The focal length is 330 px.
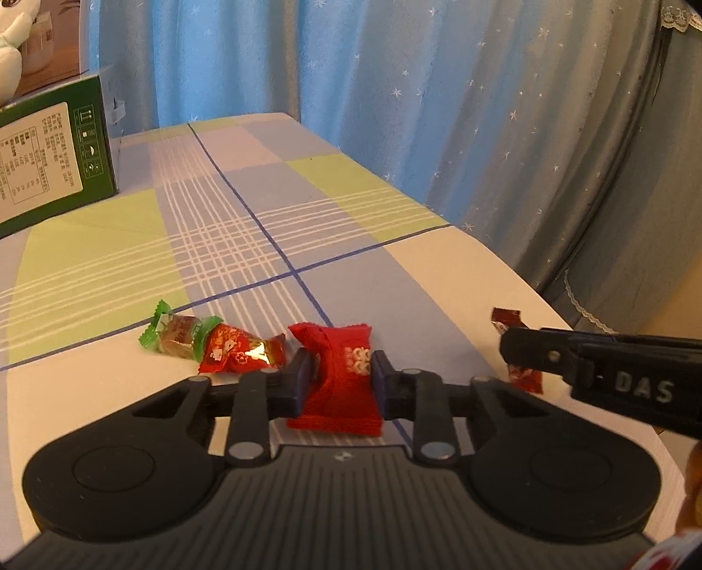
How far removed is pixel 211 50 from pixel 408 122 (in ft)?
1.41

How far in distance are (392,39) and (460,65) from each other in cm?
17.8

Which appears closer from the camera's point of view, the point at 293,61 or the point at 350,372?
the point at 350,372

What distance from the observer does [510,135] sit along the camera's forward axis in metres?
0.74

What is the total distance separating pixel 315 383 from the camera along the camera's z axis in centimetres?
14.4

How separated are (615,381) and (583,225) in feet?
3.83

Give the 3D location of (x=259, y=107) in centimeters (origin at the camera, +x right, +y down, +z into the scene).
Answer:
(-15.7, -32.2, 54.8)

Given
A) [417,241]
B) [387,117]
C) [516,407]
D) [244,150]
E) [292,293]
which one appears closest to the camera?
[516,407]

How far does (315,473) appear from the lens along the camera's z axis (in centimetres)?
5.4

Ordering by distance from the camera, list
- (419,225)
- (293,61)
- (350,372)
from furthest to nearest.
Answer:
(293,61)
(419,225)
(350,372)

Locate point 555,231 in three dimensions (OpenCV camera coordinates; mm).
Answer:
(763, -163, 990)

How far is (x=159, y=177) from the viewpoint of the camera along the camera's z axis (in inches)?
11.98

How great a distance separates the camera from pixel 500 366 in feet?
0.62

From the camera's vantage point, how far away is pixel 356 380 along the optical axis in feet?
0.47

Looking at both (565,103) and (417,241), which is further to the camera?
(565,103)

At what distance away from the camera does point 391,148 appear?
26.40 inches

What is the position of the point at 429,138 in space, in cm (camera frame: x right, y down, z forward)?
(20.4, -32.6, 70.5)

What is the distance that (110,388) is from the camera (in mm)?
139

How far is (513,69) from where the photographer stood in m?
0.61

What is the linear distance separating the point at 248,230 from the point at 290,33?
400 mm

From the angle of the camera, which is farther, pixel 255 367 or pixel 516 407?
pixel 255 367

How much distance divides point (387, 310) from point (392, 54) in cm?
56.8

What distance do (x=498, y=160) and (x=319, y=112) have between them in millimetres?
516
